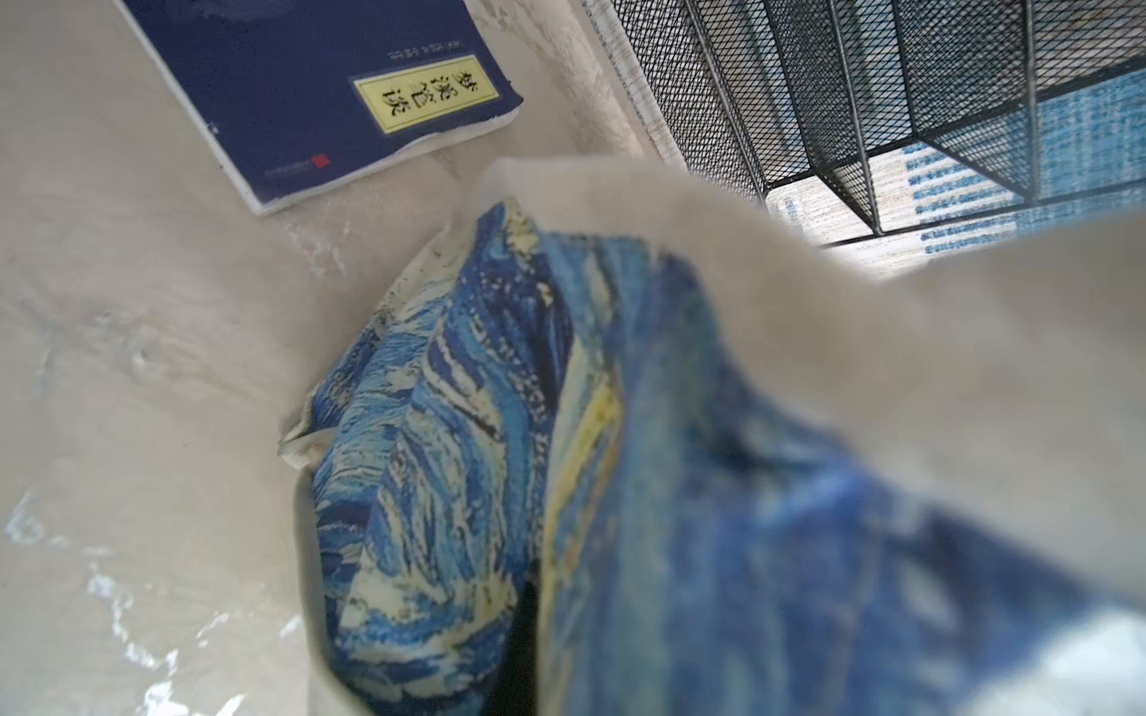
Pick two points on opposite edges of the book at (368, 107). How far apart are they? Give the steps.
Actual span ≈ 19.2 cm
Endpoints: (184, 107), (517, 107)
Span in pixels = 517 − 184 = 333 px
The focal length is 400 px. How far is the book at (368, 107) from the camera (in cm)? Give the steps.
Depth = focal length × actual span ÷ span in pixels = 400 × 19.2 ÷ 333 = 23.1 cm
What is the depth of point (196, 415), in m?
0.181
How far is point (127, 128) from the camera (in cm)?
17.3
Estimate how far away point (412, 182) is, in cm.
25.4
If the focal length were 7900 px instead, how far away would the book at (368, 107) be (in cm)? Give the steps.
Depth = focal length × actual span ÷ span in pixels = 7900 × 19.2 ÷ 333 = 455.5 cm
